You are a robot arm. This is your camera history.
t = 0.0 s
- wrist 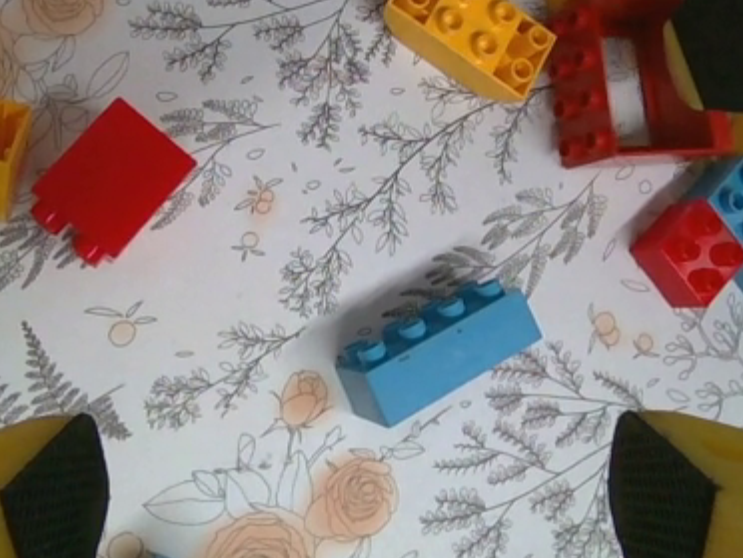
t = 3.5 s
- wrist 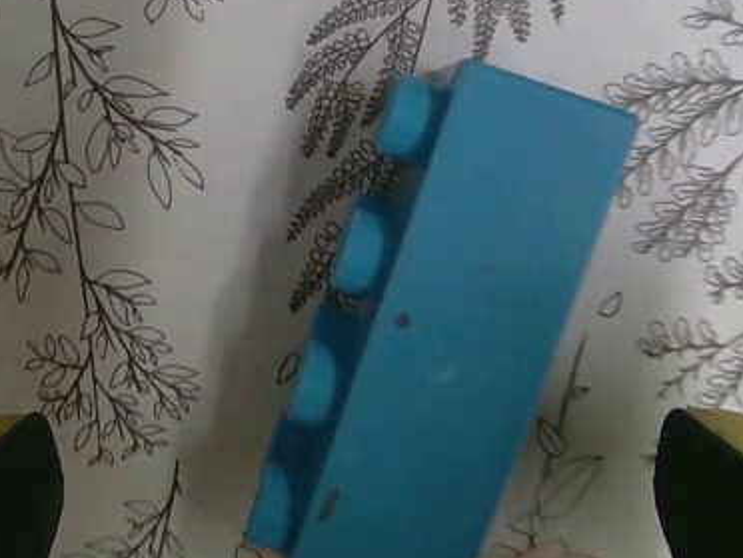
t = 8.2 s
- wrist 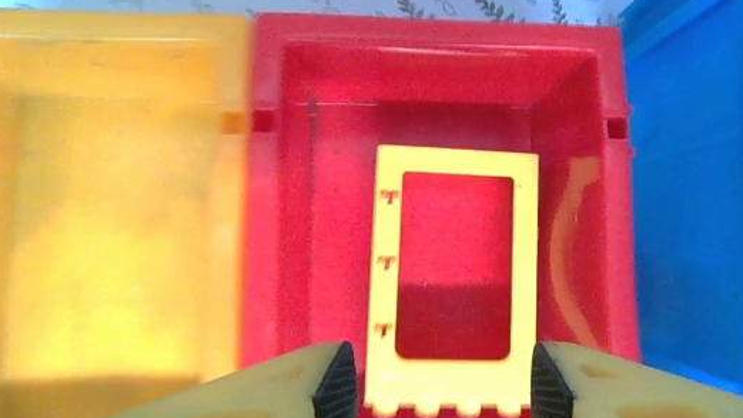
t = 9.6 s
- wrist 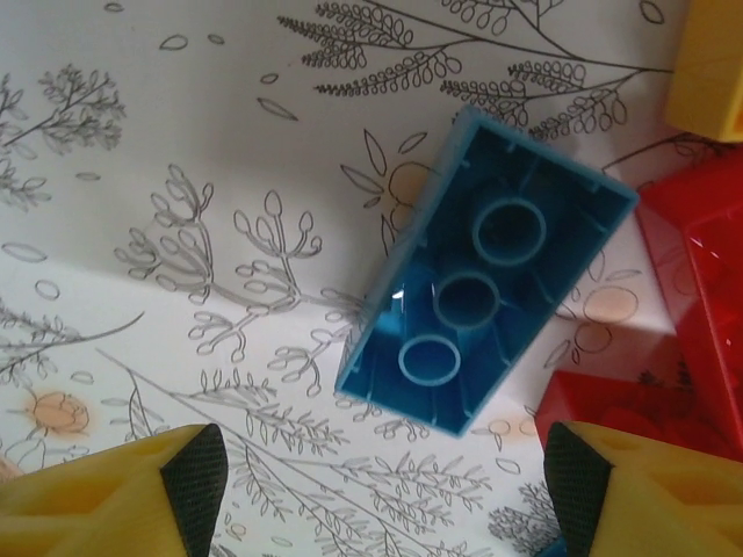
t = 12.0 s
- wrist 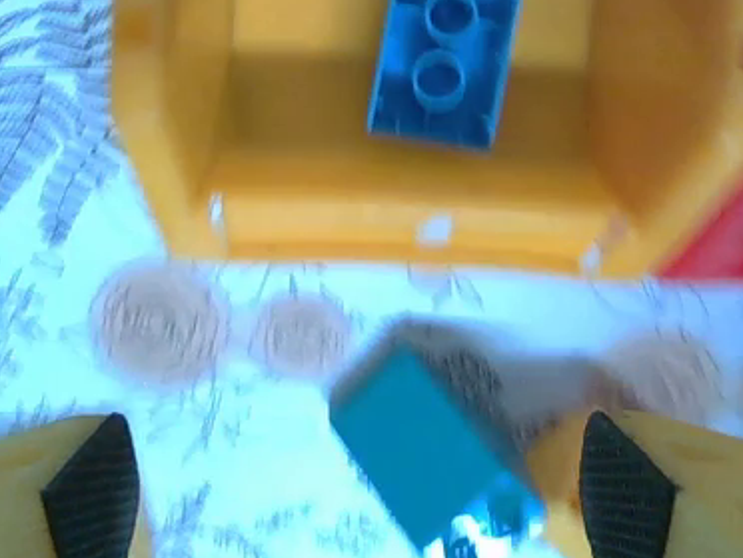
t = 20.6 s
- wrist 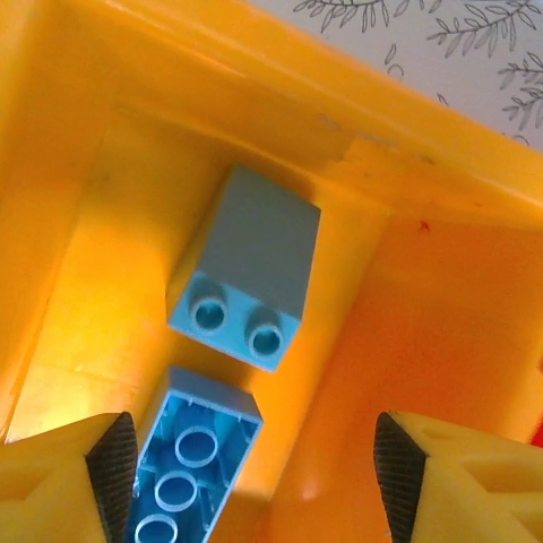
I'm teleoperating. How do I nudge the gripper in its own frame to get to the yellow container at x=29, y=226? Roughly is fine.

48 mm to the left, 40 mm up and 18 mm forward.

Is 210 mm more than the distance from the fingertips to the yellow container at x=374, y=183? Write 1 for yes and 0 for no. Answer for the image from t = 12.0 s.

1

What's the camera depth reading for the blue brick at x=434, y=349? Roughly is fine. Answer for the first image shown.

About 253 mm.

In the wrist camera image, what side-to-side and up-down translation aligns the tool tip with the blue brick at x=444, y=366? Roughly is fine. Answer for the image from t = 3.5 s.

9 mm to the right and 18 mm up.

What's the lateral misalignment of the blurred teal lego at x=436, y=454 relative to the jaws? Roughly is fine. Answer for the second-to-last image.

23 mm to the right.

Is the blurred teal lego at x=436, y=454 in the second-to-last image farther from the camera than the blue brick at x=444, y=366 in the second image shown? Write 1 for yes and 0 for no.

1

